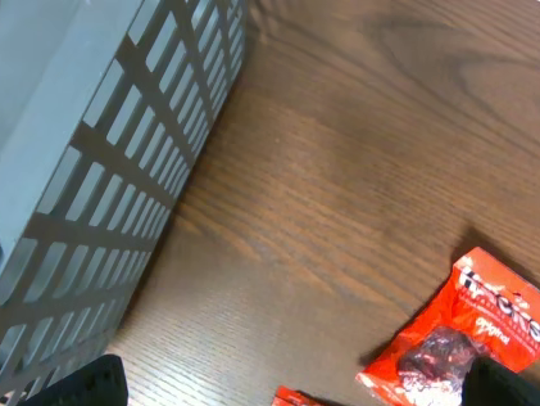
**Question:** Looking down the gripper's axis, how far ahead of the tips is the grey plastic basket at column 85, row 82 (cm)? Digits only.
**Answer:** 5.7

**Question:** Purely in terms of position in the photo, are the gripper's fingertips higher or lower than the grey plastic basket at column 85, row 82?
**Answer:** lower

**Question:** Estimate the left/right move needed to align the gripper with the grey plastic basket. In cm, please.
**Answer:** left 6.0

